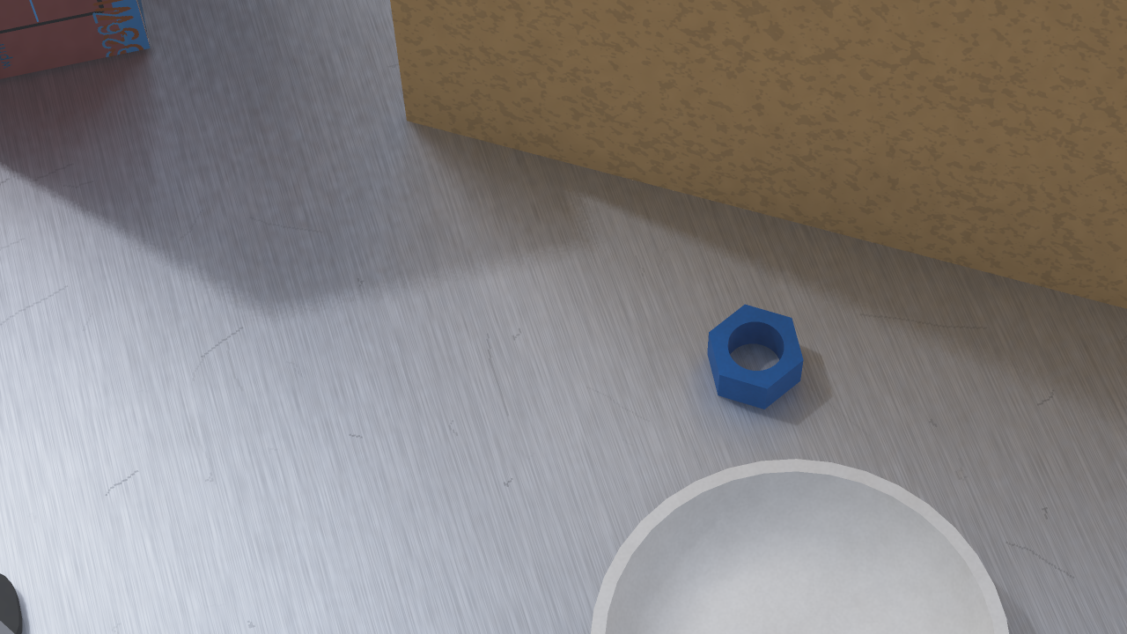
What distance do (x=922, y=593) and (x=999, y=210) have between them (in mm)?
89

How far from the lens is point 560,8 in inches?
19.86

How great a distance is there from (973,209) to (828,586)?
9.2 centimetres

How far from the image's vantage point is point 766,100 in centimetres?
50.9

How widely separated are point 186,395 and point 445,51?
0.324ft

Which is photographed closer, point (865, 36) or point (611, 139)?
point (865, 36)

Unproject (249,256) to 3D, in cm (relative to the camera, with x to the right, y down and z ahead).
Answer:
(-7.4, -1.4, 54.5)

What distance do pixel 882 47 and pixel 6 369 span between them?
212 mm

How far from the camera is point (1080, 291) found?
533 millimetres

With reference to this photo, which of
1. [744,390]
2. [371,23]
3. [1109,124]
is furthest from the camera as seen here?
[371,23]

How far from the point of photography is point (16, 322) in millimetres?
538

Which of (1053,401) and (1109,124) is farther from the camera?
(1053,401)

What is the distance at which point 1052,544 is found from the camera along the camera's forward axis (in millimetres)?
505

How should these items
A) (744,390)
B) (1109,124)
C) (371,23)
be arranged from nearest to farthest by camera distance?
(1109,124) < (744,390) < (371,23)

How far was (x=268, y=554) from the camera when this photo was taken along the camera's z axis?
0.51m

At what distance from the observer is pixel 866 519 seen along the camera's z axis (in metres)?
0.50

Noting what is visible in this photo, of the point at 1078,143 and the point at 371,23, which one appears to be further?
the point at 371,23

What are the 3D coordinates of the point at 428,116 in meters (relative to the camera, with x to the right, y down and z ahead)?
(-0.033, -0.048, 0.559)

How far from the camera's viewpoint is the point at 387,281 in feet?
1.78

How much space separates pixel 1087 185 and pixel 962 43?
0.05 metres

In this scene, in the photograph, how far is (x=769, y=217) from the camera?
548 mm

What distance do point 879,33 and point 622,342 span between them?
0.10 meters

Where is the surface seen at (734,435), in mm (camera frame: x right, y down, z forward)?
(38, 27, 519)
